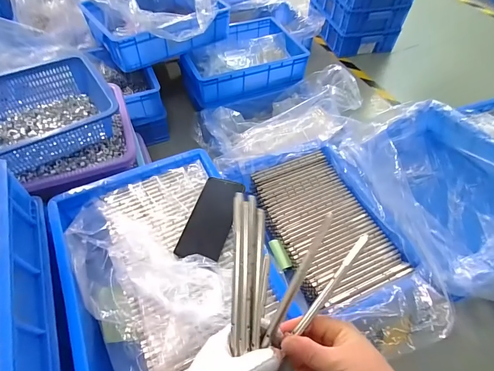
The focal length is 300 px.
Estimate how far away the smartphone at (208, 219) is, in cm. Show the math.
Edges: (218, 178), (183, 258)
True size parallel to the image plane ≈ 15.5 cm
Size in pixels = sqrt((218 - 183)^2 + (258 - 178)^2) = 87 px
Depth = focal length * true size / size in pixels = 300 * 15.5 / 87 = 53.4 cm
